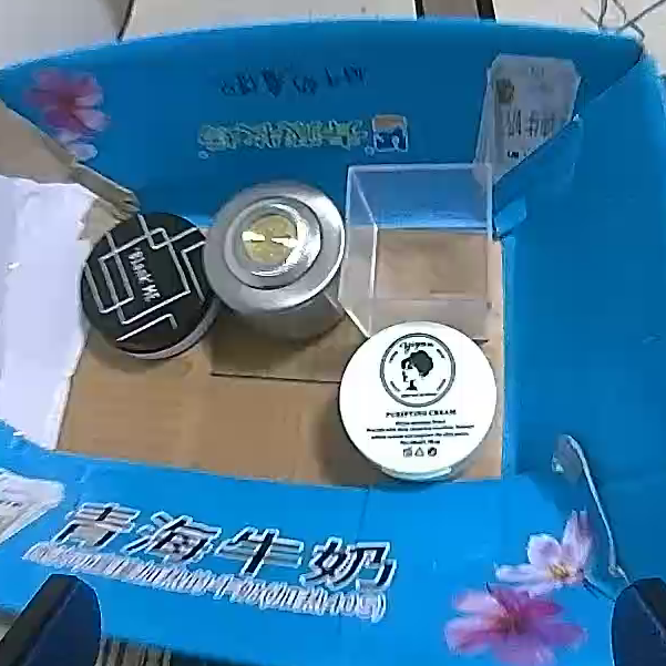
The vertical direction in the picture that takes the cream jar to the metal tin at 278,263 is up.
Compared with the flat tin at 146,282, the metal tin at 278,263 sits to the right in the photo.
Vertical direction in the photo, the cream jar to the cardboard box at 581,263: up.
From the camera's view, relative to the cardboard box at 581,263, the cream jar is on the left.
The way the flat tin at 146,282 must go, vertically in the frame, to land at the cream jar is down.
